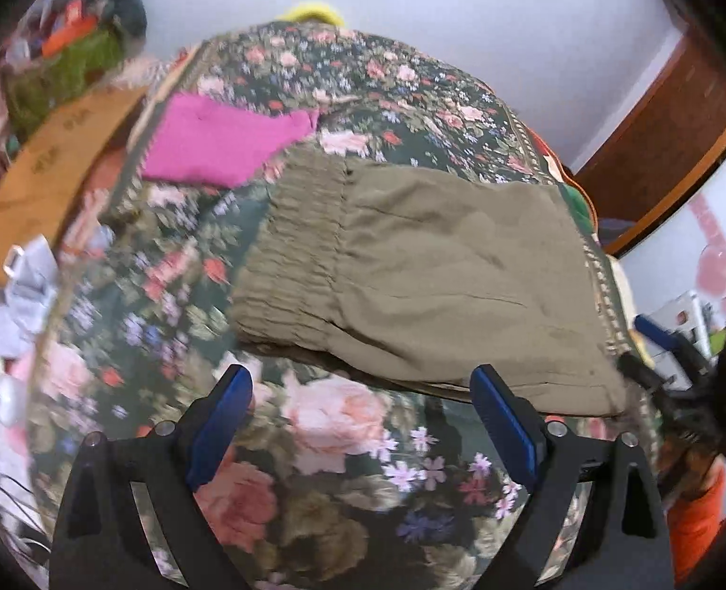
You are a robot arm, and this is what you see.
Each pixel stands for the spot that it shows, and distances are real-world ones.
The vector from pixel (397,313) to pixel (418,288) has a length of 2.5 cm.
The actual distance between pixel (225,307) and pixel (469,79) is close to 70.9 cm.
From pixel (146,113) to pixel (342,252) it is 47.4 cm.
Measured from the camera, pixel (152,152) is 27.4 cm away.
Of pixel (418,288) and pixel (469,79), the one farther from the camera is pixel (469,79).
